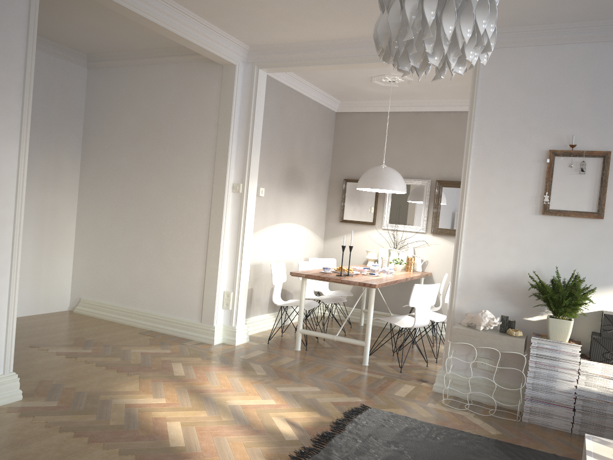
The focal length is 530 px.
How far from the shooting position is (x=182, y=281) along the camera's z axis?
519 cm

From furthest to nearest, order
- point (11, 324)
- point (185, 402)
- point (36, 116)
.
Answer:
point (36, 116)
point (185, 402)
point (11, 324)

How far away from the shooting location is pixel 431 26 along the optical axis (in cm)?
145

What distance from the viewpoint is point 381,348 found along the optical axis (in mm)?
5460

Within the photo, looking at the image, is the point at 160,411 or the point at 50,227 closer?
the point at 160,411

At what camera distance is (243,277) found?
508 centimetres

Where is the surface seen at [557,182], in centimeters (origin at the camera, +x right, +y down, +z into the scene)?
(180, -40, 382)

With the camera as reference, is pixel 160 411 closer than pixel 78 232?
Yes

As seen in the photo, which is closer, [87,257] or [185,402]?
[185,402]

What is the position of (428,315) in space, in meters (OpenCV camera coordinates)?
(1.10, 0.70, 4.78)

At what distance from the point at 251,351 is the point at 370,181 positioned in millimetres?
2063

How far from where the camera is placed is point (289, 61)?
480cm

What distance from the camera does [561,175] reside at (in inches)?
150

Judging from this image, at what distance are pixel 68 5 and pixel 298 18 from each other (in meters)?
1.86

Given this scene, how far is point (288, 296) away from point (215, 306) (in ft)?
4.63

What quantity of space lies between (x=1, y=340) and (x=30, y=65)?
162 cm

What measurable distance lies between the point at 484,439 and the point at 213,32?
3719 millimetres

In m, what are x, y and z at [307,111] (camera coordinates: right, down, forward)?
(0.02, -1.49, 6.24)

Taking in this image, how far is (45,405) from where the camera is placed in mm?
3189

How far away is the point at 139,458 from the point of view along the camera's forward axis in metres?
2.63

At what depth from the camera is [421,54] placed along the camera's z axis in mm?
1519

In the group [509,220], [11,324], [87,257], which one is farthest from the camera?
[87,257]

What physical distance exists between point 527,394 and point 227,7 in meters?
3.54
